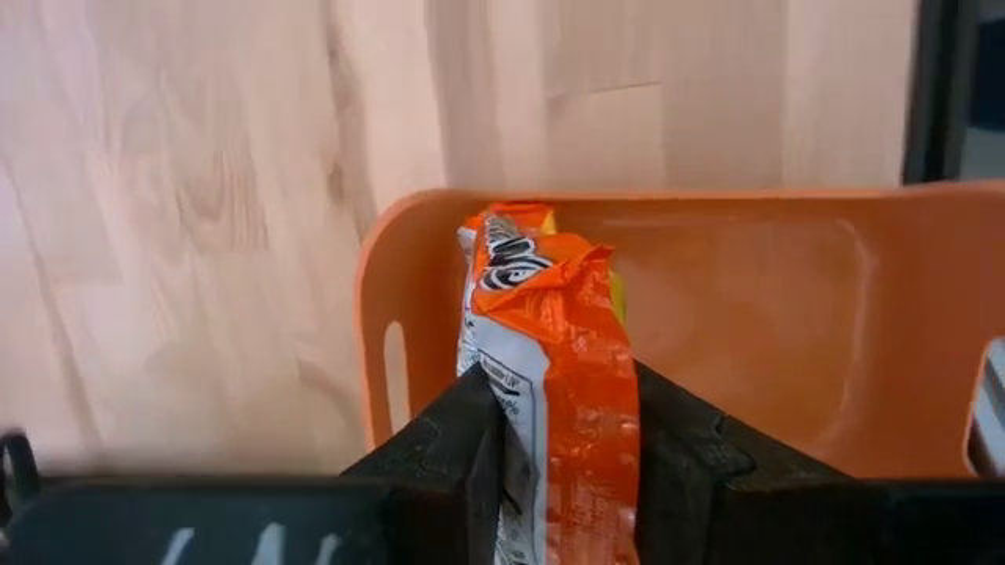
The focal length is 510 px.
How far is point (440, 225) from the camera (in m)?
0.199
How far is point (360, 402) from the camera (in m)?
0.268
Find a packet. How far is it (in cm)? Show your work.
Location: (542, 331)
Edge pixels: (493, 387), (635, 380)
Apparent span = √((635 - 493)² + (387 - 380)²) = 142 px
Real span ≈ 2.2 cm
Depth = focal length × real span / apparent span = 510 × 2.2 / 142 = 7.9 cm
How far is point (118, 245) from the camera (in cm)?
26.2
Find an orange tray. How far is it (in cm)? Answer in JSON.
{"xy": [818, 297], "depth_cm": 22.2}
